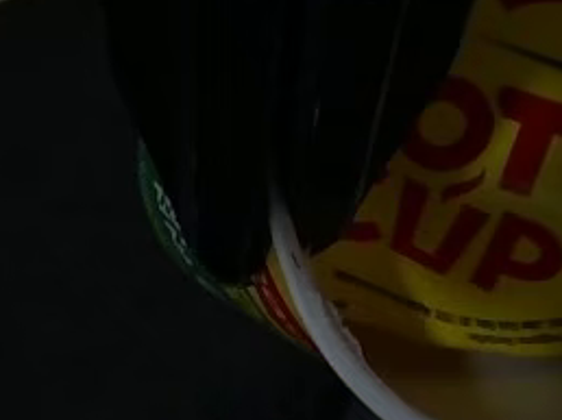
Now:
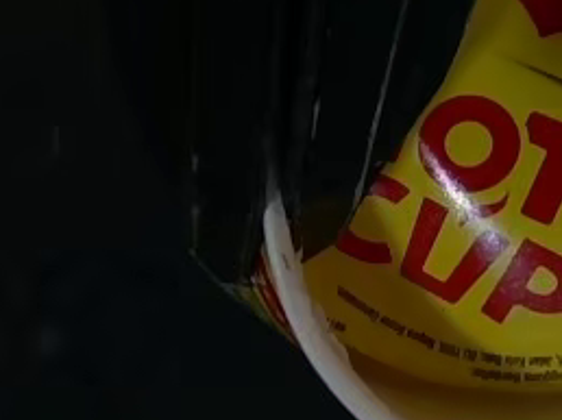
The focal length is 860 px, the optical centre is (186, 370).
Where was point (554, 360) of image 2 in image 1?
moved
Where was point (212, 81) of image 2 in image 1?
on the gripper
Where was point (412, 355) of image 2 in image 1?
moved
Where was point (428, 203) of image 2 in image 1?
moved
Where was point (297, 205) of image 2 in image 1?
on the gripper
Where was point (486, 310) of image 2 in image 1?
moved
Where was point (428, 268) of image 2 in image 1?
moved
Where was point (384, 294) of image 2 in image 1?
moved
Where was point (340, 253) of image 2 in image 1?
moved
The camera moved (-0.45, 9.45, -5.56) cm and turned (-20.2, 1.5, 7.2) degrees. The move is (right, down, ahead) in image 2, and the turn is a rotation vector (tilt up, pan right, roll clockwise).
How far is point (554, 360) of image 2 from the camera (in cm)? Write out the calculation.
Same point in image 1: it moved, so can't triangulate
Depth by eye ≈ 12.0 cm
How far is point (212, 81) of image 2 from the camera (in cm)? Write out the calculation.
Same point in image 1: it moves with the camera, so can't triangulate
Depth by eye ≈ 7.3 cm
